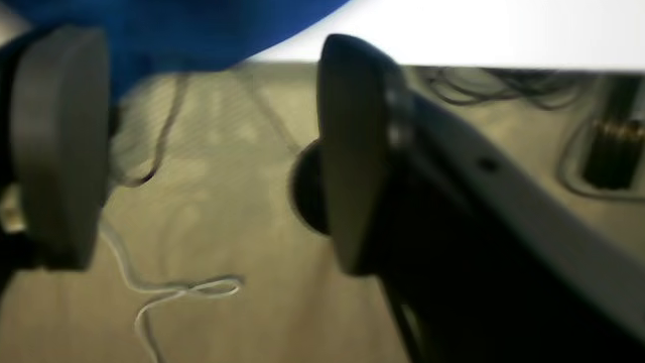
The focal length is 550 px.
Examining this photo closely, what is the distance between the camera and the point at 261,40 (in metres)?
0.16

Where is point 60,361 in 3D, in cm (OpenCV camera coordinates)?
(-54.9, 38.2, 112.2)

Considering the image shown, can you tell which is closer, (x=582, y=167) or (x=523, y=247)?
(x=523, y=247)

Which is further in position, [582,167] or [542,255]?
[582,167]

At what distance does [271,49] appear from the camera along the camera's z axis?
6.22 inches

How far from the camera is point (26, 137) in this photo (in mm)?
75

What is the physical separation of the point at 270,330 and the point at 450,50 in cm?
104.6

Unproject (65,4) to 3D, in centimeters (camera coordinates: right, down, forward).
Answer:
(-7.3, -5.0, 14.4)

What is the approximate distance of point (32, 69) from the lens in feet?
0.25

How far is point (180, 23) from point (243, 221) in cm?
89.6

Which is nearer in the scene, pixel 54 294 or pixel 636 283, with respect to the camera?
pixel 636 283

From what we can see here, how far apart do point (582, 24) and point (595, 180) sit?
959 millimetres

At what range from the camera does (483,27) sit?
0.18 meters

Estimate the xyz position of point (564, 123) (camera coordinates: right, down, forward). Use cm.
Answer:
(38.9, -10.1, 101.2)

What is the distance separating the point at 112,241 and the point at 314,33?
0.94 m

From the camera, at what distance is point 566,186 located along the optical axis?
1070 mm

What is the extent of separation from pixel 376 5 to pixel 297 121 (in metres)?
0.79

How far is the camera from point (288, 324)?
3.809 ft

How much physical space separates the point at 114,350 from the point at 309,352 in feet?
1.33

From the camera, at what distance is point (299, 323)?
116.5 cm

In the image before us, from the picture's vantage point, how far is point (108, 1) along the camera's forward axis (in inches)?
5.70
